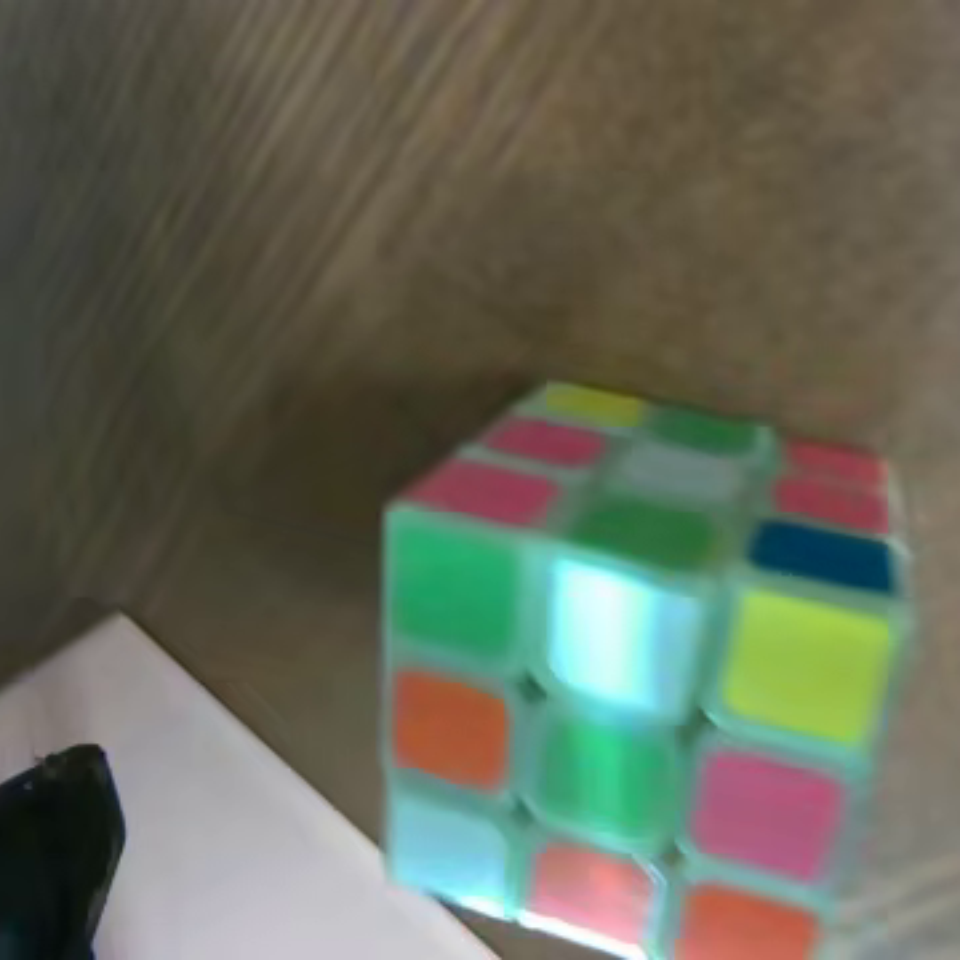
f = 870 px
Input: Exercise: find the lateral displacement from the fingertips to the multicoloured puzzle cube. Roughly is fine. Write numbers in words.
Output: right: one centimetre
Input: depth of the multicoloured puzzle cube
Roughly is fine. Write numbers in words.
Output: nine centimetres
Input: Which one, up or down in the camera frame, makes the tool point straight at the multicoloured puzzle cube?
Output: up
